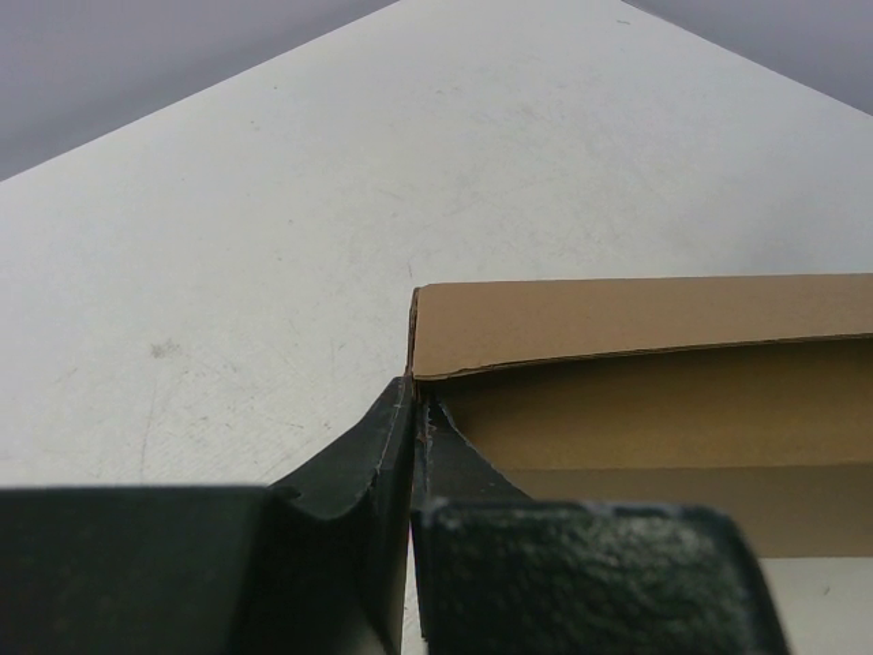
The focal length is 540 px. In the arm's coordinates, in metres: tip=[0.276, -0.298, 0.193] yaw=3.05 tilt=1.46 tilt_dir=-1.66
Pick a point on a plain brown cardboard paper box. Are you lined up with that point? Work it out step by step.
Plain brown cardboard paper box: pixel (719, 392)
Spot straight below the gripper: (415, 395)
Gap right in the image: about 0.094 m
Gap up in the image: about 0.010 m
Image right, in the arm's axes = (cos(yaw), sin(yaw)) = (cos(3.05), sin(3.05)) = (-0.996, 0.091)
Image up, in the arm's axes = (-sin(yaw), cos(yaw)) = (-0.091, -0.996)
Move = gap right * image right + gap up * image up = 0.094 * (-0.996, 0.091) + 0.010 * (-0.091, -0.996) = (-0.095, -0.001) m
New position = tip + move = (0.276, -0.298) + (-0.095, -0.001) = (0.181, -0.299) m
Distance to move = sqrt((-0.095)^2 + (-0.001)^2) = 0.095 m
Lined up (within 0.02 m)? 0.095 >= 0.02, so no
